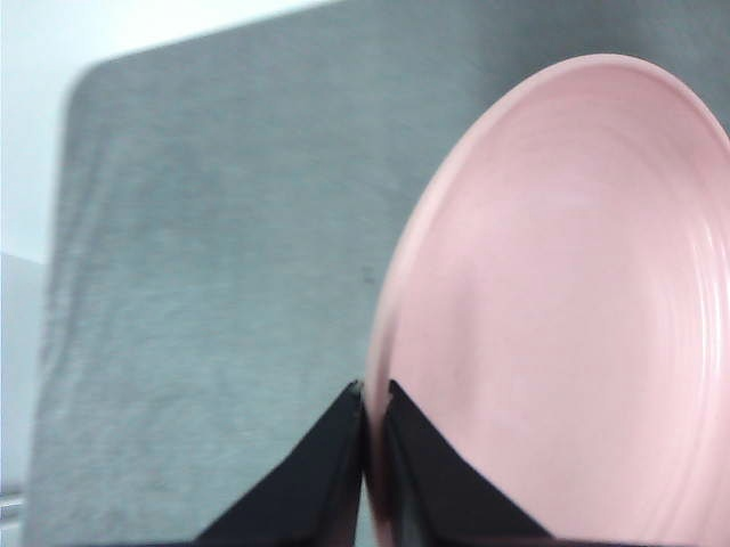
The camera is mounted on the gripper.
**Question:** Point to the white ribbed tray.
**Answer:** There isn't a white ribbed tray in this view.

**Question:** Quick one: depth of the pink plate at pixel (x=572, y=319) in cm?
**Answer:** around 19.0 centimeters

**Question:** Which is nearer to the camera, would you say: the point at (x=485, y=409) or the point at (x=265, y=123)?
**Answer:** the point at (x=485, y=409)

**Question:** How far does the camera sit from the point at (x=64, y=441) in cm?
**Answer:** around 49.3 centimeters

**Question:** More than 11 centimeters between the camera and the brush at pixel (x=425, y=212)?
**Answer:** I don't see any brush in this image.

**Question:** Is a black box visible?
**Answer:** no

